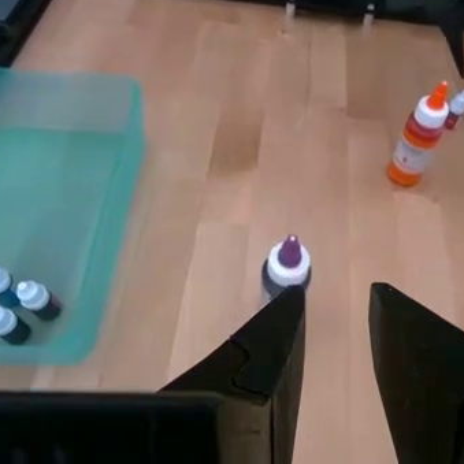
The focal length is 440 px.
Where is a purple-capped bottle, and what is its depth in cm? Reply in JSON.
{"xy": [285, 266], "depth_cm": 28.4}
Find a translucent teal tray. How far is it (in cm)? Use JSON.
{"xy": [2, 162], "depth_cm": 42.1}
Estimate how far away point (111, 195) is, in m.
0.353
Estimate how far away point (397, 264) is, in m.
0.404
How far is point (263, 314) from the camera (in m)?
0.085
